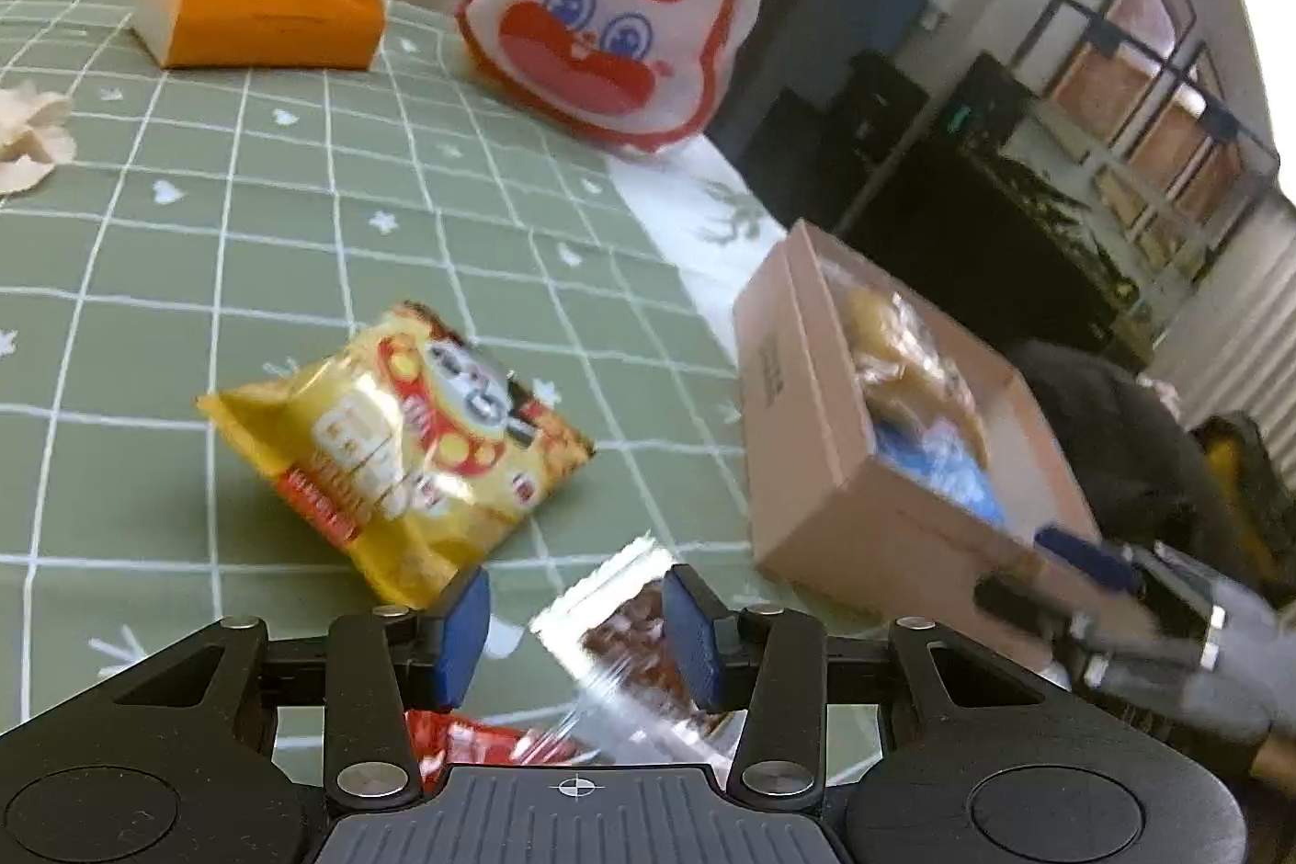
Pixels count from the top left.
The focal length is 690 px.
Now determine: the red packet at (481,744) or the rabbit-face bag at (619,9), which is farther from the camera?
The rabbit-face bag is further.
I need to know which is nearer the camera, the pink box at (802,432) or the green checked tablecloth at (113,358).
The green checked tablecloth is nearer.
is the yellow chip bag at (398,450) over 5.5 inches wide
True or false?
False.
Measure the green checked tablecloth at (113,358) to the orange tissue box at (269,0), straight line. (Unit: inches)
It comes to 10.2 inches.
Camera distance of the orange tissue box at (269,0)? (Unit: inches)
12.3 inches.
